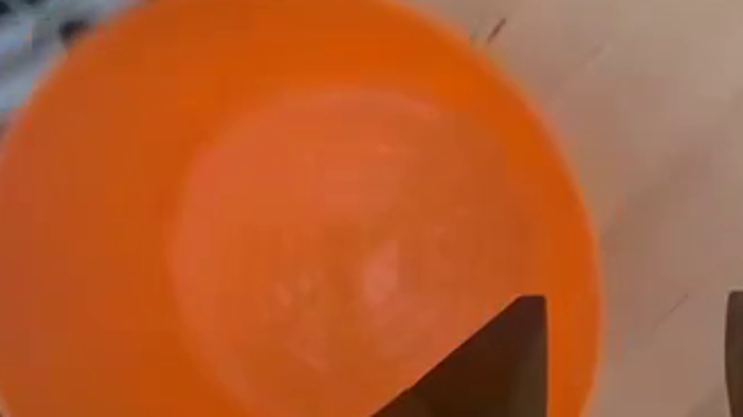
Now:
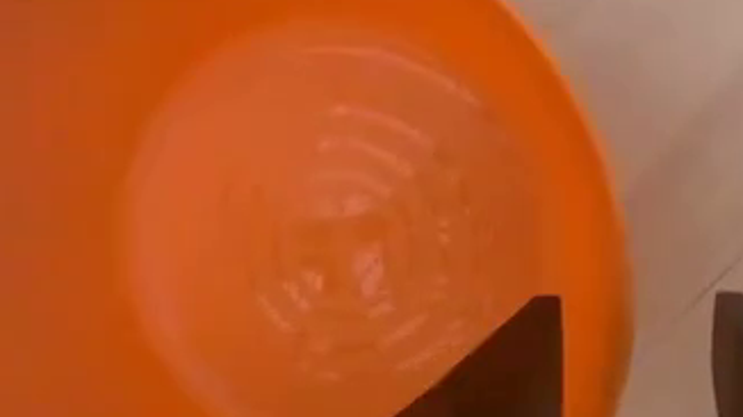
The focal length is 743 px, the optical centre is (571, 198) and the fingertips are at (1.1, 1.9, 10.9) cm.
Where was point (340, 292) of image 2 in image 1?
[353, 295]
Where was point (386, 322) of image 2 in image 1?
[391, 318]
